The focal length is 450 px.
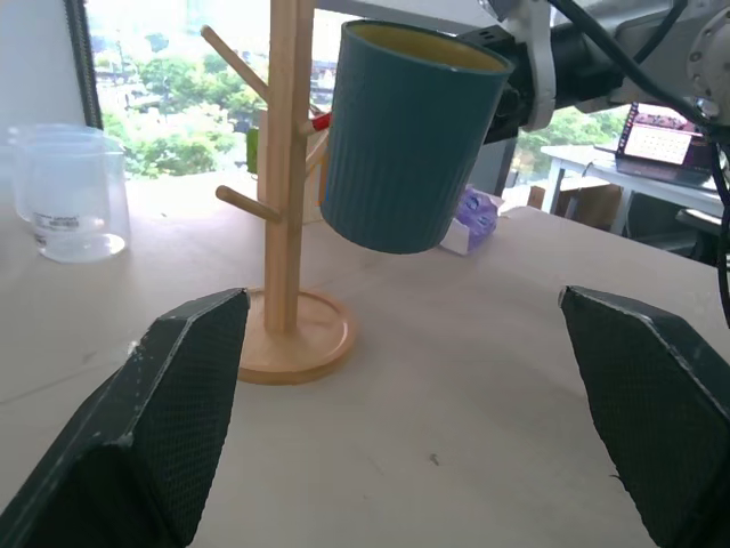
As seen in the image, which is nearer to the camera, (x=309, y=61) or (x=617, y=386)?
(x=617, y=386)

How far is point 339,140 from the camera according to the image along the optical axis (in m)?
0.222

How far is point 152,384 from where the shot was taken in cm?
6.2

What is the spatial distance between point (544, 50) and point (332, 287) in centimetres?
27.1

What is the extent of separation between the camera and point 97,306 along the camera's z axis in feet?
1.232

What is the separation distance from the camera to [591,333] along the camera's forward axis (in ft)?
0.286

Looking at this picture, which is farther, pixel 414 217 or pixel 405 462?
pixel 405 462

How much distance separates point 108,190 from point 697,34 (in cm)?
47.0

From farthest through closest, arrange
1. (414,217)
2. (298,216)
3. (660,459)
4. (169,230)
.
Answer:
(169,230), (298,216), (414,217), (660,459)

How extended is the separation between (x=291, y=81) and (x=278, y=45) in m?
0.021

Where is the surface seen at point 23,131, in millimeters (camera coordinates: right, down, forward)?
(-320, -135, 422)

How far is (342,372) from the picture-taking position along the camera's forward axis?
1.089 feet

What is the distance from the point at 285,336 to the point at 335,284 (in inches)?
4.30

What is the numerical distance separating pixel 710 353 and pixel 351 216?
0.596 ft

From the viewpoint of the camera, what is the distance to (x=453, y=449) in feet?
0.906

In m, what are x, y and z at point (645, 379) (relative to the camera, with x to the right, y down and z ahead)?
(0.044, 0.016, 0.070)

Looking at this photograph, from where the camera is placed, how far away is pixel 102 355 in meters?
0.318

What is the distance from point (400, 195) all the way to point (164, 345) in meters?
0.165

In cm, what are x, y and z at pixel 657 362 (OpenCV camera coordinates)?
(4.5, 1.3, 6.8)

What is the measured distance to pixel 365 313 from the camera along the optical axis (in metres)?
0.410

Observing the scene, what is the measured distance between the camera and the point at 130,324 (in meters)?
0.355

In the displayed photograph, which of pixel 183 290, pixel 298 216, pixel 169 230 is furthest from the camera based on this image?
pixel 169 230

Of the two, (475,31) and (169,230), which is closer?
(475,31)
